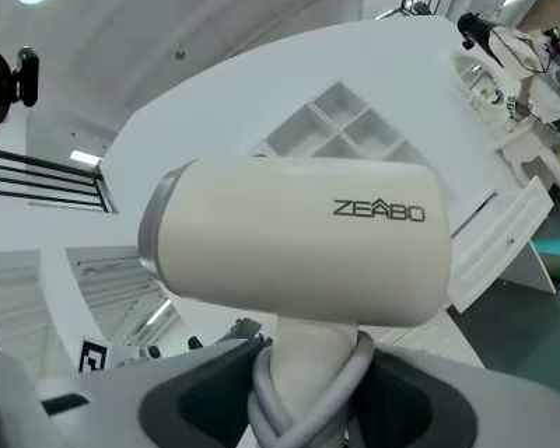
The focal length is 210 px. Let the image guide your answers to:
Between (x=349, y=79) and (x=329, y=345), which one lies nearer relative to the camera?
(x=329, y=345)

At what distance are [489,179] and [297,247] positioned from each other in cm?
198.3

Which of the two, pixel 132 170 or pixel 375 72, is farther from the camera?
pixel 132 170

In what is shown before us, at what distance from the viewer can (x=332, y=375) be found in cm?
7.3

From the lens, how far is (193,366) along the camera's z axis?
70mm

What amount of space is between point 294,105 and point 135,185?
1806 mm

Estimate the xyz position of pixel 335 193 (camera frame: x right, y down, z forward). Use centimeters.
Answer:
(2.0, -1.1, 7.5)

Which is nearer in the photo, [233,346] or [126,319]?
[233,346]

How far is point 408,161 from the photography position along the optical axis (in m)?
1.323

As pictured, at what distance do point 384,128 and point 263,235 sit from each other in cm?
154.4

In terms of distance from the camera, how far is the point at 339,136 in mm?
1307

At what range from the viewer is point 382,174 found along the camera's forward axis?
7.8 centimetres

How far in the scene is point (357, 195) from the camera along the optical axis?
0.242 ft

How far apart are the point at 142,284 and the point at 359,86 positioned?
3634mm

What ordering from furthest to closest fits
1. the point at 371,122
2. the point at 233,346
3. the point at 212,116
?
1. the point at 212,116
2. the point at 371,122
3. the point at 233,346

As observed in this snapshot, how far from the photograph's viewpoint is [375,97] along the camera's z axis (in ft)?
4.735

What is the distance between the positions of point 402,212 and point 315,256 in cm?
3.5

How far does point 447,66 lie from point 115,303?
189.16 inches

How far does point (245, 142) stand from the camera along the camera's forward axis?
171.4 centimetres

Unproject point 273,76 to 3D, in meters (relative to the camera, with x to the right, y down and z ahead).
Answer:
(-0.084, -1.321, 1.695)

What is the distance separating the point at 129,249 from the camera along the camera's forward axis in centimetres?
199.7

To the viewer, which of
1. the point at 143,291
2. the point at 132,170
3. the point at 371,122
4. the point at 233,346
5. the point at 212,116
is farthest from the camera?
the point at 143,291

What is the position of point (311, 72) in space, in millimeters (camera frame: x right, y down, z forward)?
(240, -1318, 1602)
